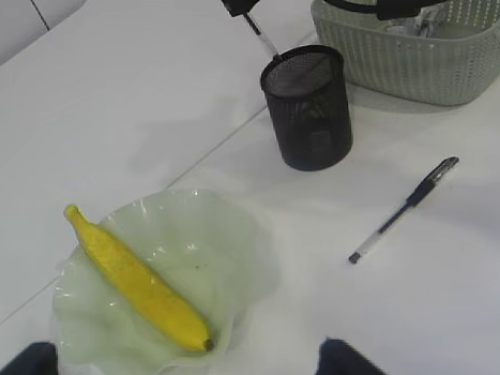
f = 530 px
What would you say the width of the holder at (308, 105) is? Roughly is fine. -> 79 millimetres
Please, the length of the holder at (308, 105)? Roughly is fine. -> 132 millimetres
